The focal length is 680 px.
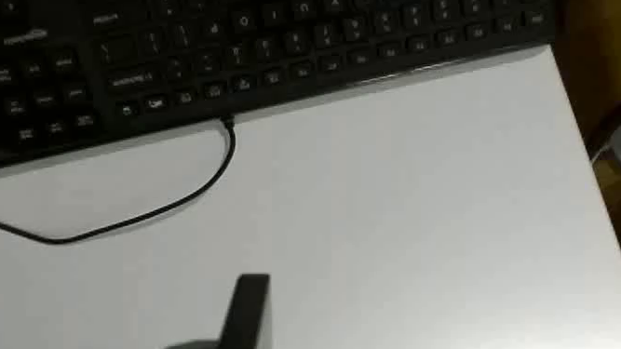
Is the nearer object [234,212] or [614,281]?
[234,212]

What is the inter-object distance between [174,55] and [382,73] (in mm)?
132

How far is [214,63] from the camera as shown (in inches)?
17.15

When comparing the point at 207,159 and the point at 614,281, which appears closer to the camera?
the point at 207,159

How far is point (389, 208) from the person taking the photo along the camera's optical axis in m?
0.503

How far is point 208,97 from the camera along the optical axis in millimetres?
441

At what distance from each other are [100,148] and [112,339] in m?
0.156

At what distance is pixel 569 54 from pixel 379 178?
0.875 metres

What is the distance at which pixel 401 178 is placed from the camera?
49.5 centimetres

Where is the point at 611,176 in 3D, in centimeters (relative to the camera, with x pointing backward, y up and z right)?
(-132.6, -0.5, 58.6)

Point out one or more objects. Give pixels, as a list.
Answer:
- thin black cable (140, 219)

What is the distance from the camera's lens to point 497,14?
17.46 inches

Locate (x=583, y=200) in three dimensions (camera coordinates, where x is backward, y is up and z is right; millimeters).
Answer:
(-516, -20, 207)

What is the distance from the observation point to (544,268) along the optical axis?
0.535 meters

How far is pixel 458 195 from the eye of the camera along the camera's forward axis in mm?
505

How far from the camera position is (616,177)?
1329 millimetres

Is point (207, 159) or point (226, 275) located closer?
point (207, 159)

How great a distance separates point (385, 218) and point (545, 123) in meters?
0.132
